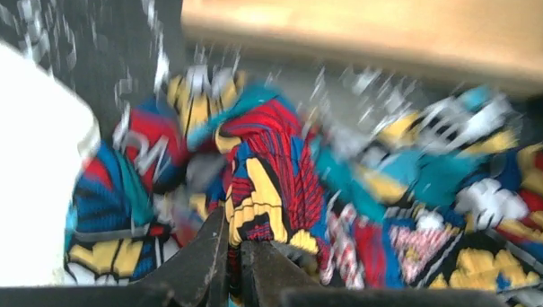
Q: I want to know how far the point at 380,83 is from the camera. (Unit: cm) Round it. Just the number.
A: 38
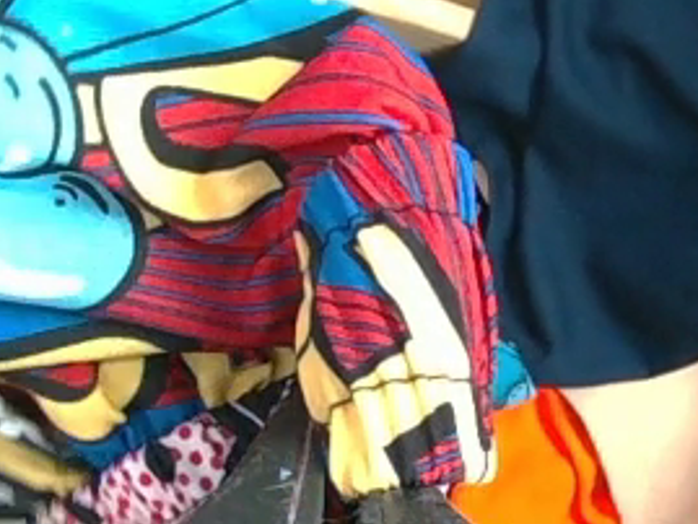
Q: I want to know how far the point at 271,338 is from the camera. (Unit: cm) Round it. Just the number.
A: 14
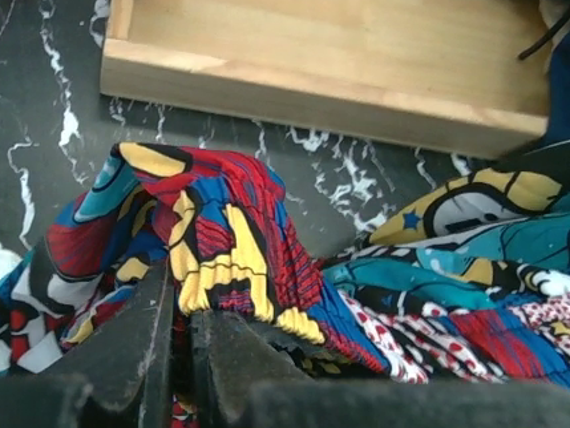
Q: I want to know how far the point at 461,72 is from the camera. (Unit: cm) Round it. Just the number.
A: 54
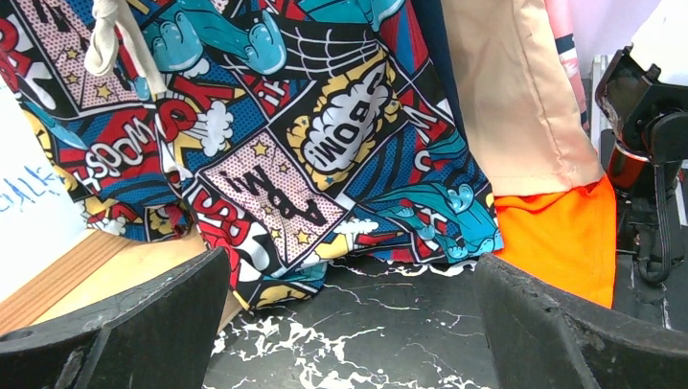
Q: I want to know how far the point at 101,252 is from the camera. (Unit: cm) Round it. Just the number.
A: 54
